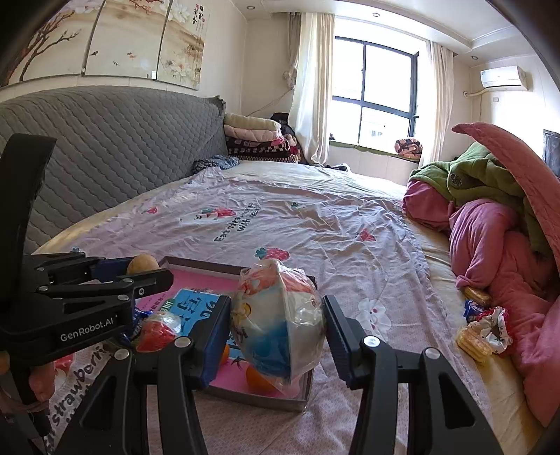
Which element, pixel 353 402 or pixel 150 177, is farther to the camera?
pixel 150 177

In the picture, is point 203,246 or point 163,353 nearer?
point 163,353

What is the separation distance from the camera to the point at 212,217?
62.7 cm

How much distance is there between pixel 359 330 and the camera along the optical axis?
0.276 feet

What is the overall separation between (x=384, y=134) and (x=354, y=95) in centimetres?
78.6

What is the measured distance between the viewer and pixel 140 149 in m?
0.833

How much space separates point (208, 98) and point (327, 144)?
1500mm

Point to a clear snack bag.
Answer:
(278, 316)

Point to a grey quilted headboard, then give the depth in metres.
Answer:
(105, 150), 0.620 metres

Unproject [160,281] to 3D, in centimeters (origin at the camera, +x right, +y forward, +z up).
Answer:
(-9.3, 15.0, -2.9)

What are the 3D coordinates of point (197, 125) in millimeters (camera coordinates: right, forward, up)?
(-574, 1288, 851)

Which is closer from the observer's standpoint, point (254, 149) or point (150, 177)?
point (150, 177)

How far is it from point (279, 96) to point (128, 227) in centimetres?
256.1

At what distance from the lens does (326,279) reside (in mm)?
414

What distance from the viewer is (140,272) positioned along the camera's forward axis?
0.145 meters

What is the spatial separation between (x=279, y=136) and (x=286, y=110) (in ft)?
2.991

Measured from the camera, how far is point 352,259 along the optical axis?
1.560 ft

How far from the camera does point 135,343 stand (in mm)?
217

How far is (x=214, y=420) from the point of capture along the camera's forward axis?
0.548 ft
